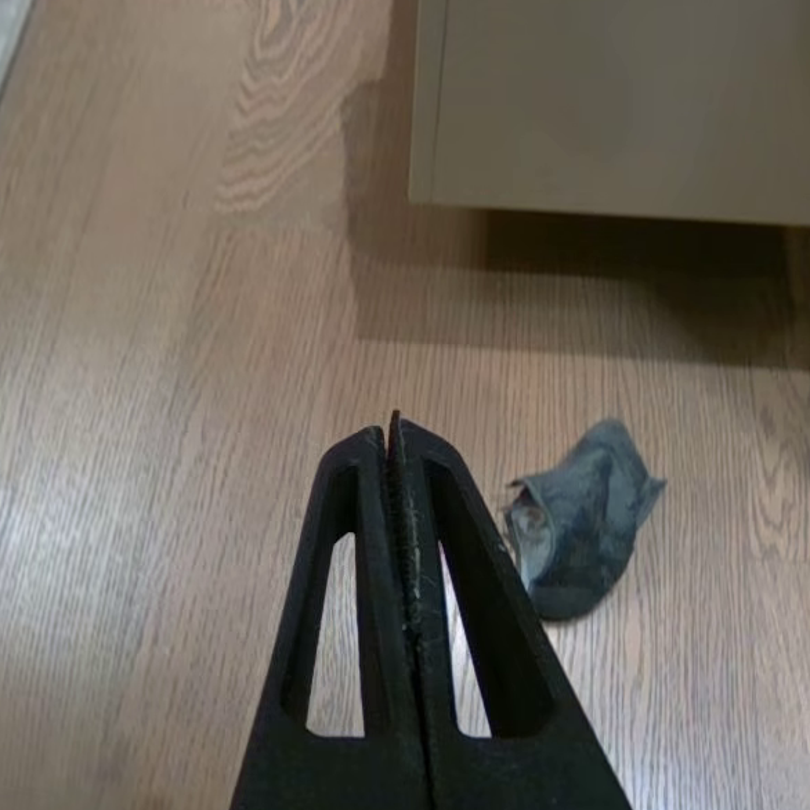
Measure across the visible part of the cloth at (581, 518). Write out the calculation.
Physical span ≈ 10.1 cm
Edge pixels: (547, 469), (620, 575)
Span in the image = √((620 − 547)² + (575 − 469)²) = 129 px
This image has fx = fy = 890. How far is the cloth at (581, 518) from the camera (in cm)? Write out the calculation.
Depth = focal length × physical span / span in the image = 890 × 10.1 / 129 = 69.7 cm
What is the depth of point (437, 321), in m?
0.84
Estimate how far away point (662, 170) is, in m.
0.70
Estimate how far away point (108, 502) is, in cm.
79.0
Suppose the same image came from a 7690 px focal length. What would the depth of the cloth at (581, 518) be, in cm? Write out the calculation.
Depth = focal length × physical span / span in the image = 7690 × 10.1 / 129 = 602.1 cm
